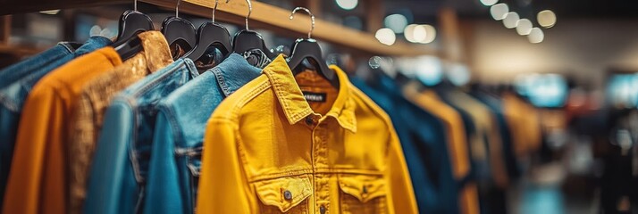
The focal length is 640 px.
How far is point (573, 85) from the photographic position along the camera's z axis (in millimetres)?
9273

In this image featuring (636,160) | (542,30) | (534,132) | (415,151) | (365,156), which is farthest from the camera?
(542,30)

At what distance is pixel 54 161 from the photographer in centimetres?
120

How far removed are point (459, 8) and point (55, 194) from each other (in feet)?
26.0

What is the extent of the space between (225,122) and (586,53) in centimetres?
890

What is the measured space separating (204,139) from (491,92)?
3946 mm

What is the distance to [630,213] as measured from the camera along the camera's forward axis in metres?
4.25

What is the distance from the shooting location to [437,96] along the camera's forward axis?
3535mm

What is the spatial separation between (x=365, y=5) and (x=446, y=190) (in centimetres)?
136

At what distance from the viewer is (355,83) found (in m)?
2.29

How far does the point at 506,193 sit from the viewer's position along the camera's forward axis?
4000 mm

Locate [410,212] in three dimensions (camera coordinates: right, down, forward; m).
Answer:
(0.27, 0.31, 1.85)

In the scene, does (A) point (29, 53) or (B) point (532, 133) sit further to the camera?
(B) point (532, 133)

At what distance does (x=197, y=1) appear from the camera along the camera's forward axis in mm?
1601

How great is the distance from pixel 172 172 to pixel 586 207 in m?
6.13

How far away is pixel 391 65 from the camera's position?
3469 mm

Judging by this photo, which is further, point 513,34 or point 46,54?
point 513,34

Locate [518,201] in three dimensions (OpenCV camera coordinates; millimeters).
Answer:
(2116, 999, 6734)

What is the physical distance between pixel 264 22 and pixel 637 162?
3.45 m

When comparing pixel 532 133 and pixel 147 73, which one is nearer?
pixel 147 73

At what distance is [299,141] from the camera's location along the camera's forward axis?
62.7 inches

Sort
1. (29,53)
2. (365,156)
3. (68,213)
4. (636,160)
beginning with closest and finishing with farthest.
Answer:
(68,213) → (365,156) → (29,53) → (636,160)

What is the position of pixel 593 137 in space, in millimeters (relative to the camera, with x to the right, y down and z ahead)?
(2386, 268, 5520)
